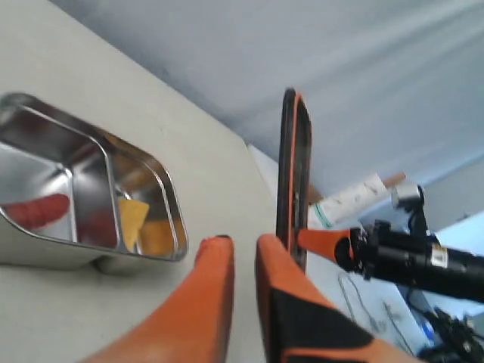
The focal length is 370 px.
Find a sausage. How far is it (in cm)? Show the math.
Pixel: (35, 213)
Opposite edges: (35, 199), (41, 227)
Size in pixels = sqrt((41 - 35)**2 + (227 - 199)**2) = 29 px
True size ~ 2.6 cm
Depth = focal length * true size / size in pixels = 370 * 2.6 / 29 = 33.2 cm
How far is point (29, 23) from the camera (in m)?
0.52
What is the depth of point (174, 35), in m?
0.79
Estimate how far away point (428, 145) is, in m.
1.60
